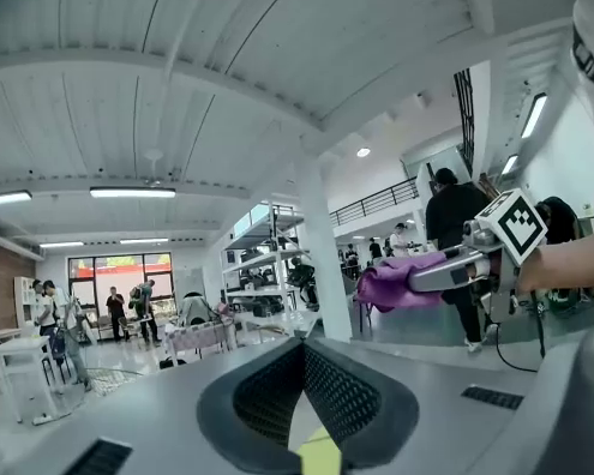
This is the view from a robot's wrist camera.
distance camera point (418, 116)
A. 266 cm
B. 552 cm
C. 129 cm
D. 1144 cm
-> B. 552 cm
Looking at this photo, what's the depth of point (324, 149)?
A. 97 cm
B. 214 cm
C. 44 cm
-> B. 214 cm
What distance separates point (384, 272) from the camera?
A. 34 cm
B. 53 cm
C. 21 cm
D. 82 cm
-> C. 21 cm
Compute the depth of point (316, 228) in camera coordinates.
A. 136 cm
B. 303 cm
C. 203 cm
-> C. 203 cm
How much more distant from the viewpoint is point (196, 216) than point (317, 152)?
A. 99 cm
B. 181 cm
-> B. 181 cm
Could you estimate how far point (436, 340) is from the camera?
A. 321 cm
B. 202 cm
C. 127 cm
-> C. 127 cm
